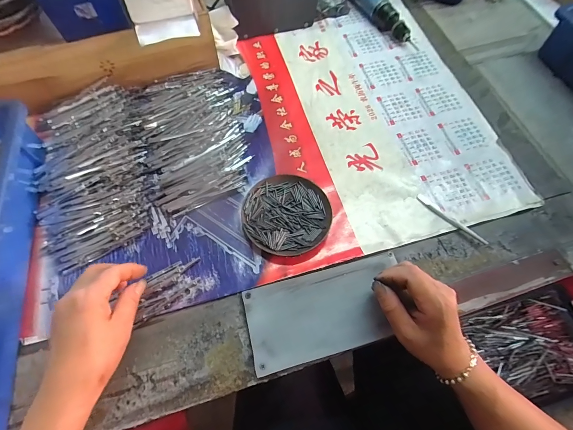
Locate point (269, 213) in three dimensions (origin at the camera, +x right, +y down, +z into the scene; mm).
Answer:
(-22, -2, 406)

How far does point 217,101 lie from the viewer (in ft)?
1.573

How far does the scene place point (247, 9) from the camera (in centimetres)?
53.1

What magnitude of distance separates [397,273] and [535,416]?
0.216 meters

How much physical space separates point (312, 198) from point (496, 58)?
0.474 meters

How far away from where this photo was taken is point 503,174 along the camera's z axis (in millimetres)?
450

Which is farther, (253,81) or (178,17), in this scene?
(253,81)

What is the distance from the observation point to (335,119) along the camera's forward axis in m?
0.494

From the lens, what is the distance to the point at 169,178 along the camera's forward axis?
16.92 inches

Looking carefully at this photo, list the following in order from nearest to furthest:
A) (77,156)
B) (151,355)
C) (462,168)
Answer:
(151,355) < (77,156) < (462,168)

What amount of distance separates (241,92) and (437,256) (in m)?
0.400

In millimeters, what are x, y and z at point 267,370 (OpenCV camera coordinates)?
(-20, 168, 326)

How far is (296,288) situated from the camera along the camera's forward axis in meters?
0.365

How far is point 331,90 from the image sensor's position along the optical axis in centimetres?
52.4

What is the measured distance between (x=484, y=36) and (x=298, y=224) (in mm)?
585

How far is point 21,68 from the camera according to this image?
43.0 centimetres

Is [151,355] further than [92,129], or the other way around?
[92,129]

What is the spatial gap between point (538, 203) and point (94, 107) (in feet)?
2.166

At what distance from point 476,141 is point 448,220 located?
0.164m

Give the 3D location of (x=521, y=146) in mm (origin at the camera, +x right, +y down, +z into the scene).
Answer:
(375, -110, 481)

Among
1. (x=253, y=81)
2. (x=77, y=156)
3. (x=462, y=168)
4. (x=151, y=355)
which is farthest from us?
(x=253, y=81)

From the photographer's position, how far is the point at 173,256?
0.392m
